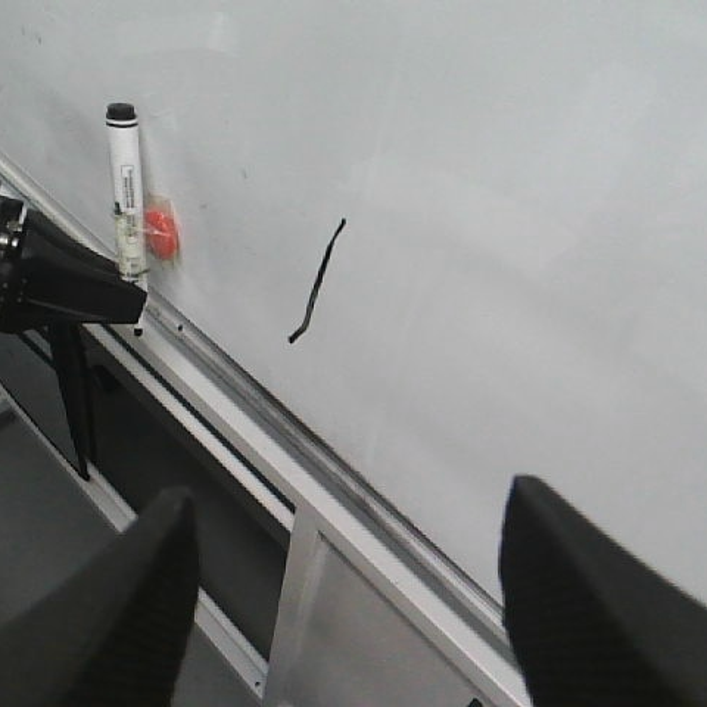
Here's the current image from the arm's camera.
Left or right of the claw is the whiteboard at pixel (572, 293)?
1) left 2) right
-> 2
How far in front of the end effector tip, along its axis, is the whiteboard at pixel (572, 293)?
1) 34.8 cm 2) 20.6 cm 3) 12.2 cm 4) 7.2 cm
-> 3
